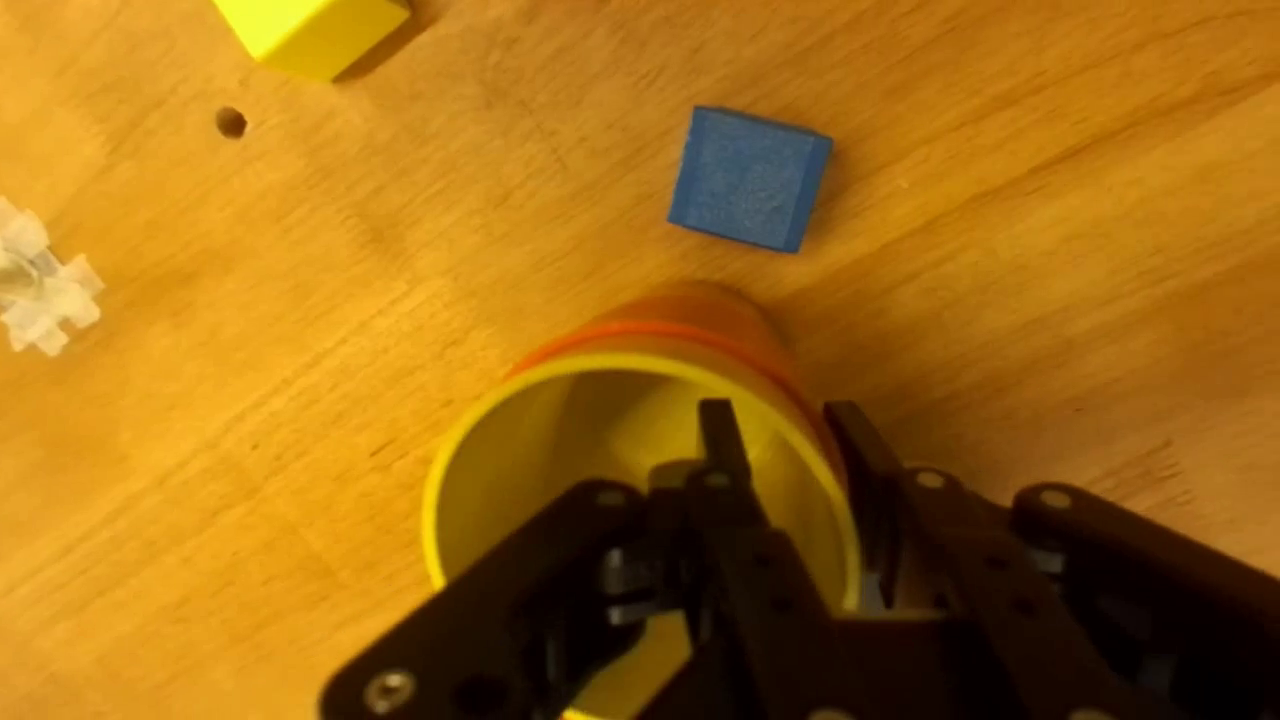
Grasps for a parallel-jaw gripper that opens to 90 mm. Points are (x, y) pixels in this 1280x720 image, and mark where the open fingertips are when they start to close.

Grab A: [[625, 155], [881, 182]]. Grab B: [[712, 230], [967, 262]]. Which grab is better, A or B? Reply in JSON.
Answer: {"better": "A", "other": "finger_hits_object"}

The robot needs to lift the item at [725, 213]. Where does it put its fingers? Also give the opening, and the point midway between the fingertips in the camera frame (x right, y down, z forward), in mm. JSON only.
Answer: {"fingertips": [[647, 149], [850, 202]], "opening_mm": 56, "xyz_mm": [28, -51, 197]}

